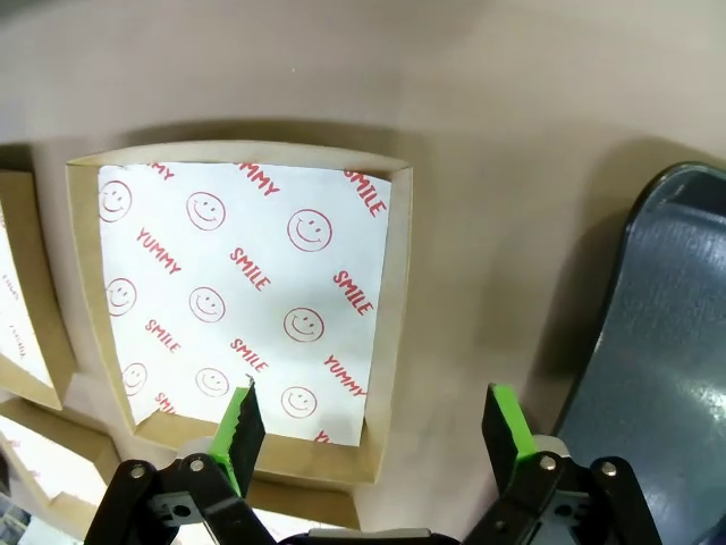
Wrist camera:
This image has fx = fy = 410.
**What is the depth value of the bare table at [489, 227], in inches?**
5.9 inches

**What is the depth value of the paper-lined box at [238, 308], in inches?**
6.9 inches

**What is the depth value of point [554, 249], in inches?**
5.9 inches

